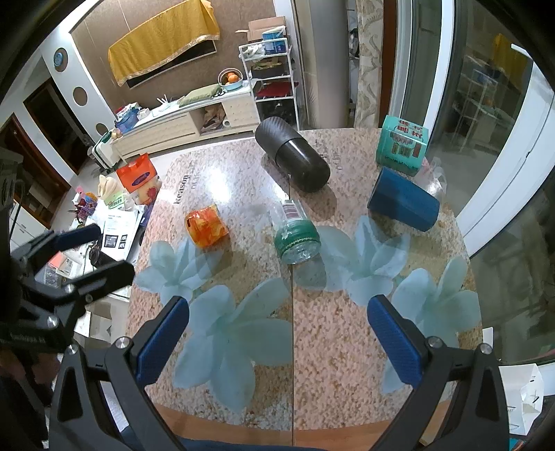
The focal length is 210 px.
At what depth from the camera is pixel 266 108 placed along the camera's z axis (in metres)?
1.614

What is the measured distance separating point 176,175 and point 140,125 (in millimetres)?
1859

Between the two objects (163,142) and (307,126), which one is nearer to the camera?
(307,126)

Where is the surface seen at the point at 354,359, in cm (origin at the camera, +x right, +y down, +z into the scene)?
(10.5, 17.3, 24.8)

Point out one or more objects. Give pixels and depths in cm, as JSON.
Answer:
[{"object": "cup", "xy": [402, 204], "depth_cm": 29.0}]

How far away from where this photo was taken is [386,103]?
4.016 ft

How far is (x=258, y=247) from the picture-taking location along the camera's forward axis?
355 mm

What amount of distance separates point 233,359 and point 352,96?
191.1cm

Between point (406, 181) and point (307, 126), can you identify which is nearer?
point (406, 181)

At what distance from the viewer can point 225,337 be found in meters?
0.291

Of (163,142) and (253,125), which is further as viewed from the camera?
(163,142)

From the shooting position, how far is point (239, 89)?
144.0cm

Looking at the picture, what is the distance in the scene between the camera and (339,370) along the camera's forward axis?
0.801 feet

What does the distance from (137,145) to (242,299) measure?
241.9 cm

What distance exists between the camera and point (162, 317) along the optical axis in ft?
0.281

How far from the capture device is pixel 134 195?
2.644 ft

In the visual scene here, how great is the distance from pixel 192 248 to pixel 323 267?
239mm

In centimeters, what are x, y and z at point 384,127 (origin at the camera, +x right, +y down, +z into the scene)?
(19.4, -20.0, 31.9)
